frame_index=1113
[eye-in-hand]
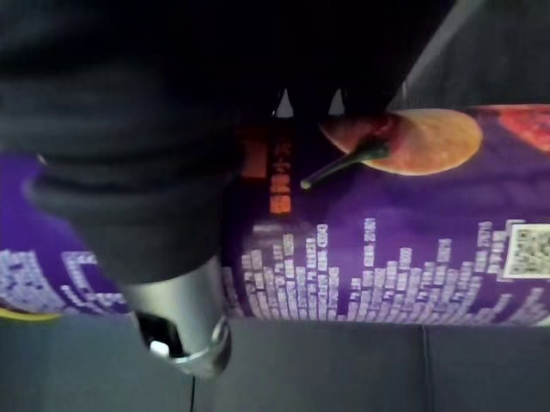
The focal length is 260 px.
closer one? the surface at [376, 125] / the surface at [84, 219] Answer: The surface at [84, 219] is closer.
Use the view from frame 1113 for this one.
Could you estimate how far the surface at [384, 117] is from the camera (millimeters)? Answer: About 80 mm from the camera.
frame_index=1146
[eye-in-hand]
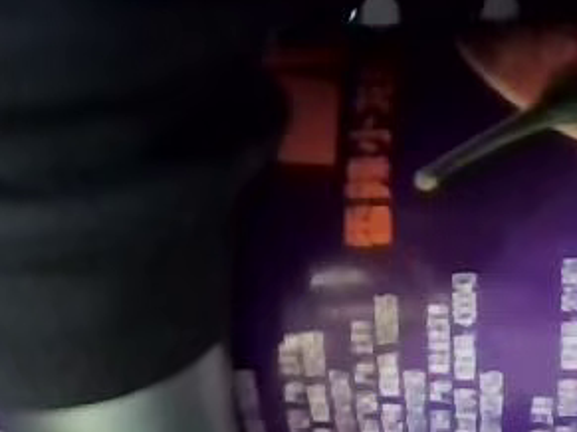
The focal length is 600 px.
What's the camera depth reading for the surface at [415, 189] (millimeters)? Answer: Maybe 70 mm.
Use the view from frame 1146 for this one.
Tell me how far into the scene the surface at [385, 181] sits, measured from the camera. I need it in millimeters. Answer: Depth: 71 mm.
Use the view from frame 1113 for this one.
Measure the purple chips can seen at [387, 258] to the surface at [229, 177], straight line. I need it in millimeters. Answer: Looks like 46 mm.
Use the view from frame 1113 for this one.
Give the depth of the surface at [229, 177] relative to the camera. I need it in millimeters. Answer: 58 mm or so.
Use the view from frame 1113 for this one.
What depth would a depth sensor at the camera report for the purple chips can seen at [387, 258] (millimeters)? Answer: About 68 mm.
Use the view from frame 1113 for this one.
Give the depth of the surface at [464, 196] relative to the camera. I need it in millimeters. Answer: About 66 mm from the camera.
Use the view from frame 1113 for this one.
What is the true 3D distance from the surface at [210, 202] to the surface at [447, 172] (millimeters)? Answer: Straight line: 62 mm.
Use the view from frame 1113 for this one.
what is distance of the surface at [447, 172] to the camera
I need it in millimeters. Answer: Somewhere near 68 mm.
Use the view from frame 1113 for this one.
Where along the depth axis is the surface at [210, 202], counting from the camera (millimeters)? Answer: About 58 mm from the camera.
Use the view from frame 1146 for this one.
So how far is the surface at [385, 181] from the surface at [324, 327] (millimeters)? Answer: roughly 19 mm
